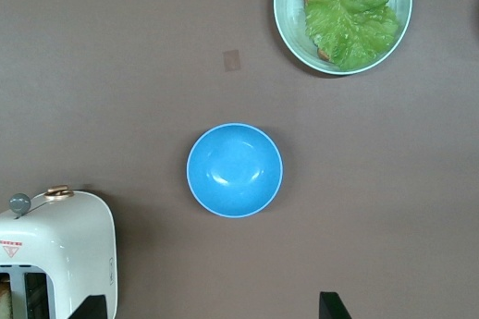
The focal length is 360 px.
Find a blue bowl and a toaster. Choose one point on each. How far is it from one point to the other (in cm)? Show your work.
Blue bowl: at (233, 170), depth ≈ 54.7 cm
Toaster: at (51, 246), depth ≈ 40.7 cm
Gap across the image ≈ 22.3 cm
Depth gap = 54.7 - 40.7 = 14.0 cm
Total distance = √(gap across the image² + depth gap²) = √(22.3² + 14.0²) = 26.3 cm
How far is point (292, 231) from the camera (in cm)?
57.4
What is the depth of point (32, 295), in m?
0.433
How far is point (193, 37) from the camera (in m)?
0.529
